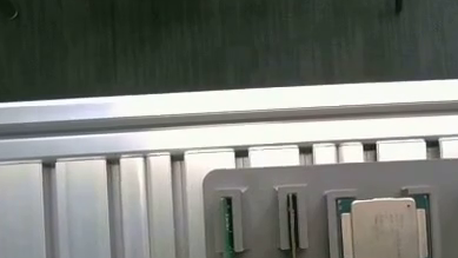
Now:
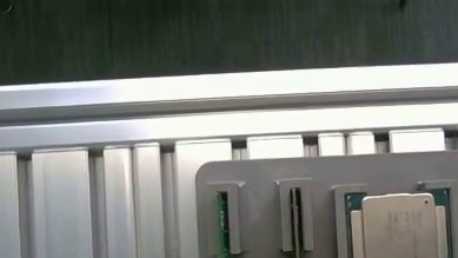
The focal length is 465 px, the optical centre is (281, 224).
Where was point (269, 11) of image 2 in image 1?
[268, 17]
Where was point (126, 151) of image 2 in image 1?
[140, 160]
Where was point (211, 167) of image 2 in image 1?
[216, 175]
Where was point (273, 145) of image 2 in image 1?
[272, 154]
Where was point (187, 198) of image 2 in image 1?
[195, 202]
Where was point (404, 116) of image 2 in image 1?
[390, 128]
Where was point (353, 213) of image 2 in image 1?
[344, 216]
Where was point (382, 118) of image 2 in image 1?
[370, 130]
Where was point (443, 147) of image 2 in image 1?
[424, 156]
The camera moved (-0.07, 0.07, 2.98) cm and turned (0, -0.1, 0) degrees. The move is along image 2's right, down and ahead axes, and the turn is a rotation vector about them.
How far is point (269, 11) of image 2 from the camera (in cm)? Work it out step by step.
In image 1: (268, 17)
Lens distortion: small
Corrected for the turn = (268, 17) rotated by (0, 0.1, 0) degrees = (269, 17)
Disparity in y = 17 - 11 = 6 px, too small to triangulate
Depth by eye ≈ 110.3 cm
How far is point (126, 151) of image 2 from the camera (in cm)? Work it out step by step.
In image 1: (140, 160)
Lens distortion: small
Corrected for the turn = (140, 160) rotated by (0, 0.1, 0) degrees = (141, 160)
Disparity in x = 141 - 126 = 15 px
Pixels from centre = 141 - 281 = -140 px
Depth = (focal length × move right - pixels from centre × move ahead) / disparity = (465 × (-0.07) - (-140) × 2.98) / 15 = (-32.55 - (-417.2)) / 15 = 384.65 / 15 = 25.6 cm
